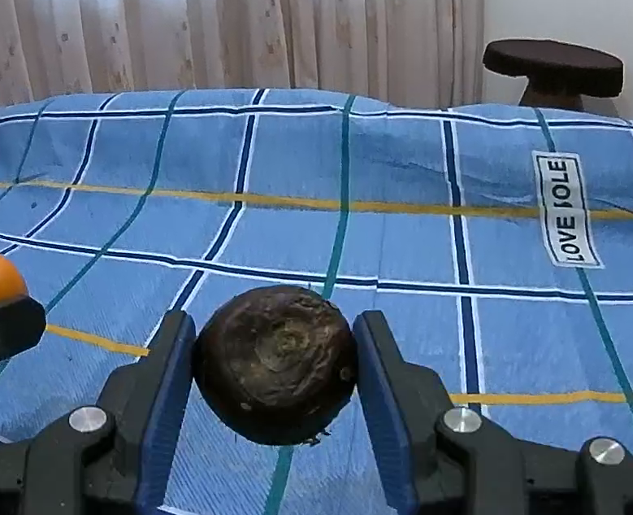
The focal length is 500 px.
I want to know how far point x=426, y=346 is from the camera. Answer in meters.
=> 0.235
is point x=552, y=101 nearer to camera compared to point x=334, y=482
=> no
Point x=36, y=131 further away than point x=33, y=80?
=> no
